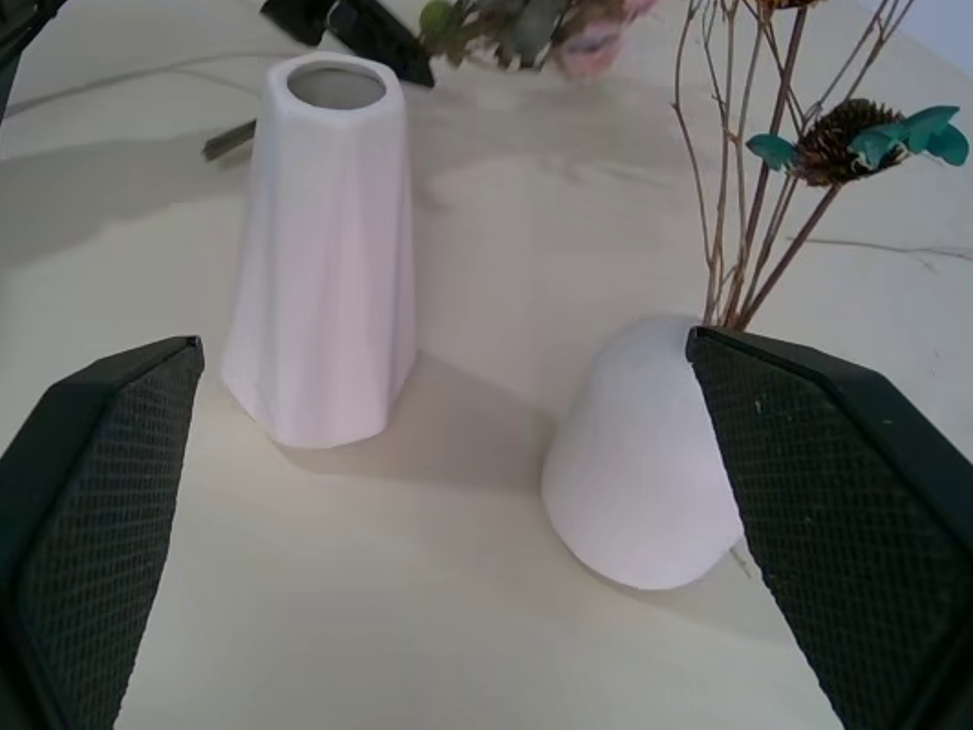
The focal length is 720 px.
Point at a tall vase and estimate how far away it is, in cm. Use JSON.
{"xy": [324, 275], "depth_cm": 25.1}
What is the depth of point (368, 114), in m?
0.217
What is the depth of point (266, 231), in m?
0.238
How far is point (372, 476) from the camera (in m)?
0.290
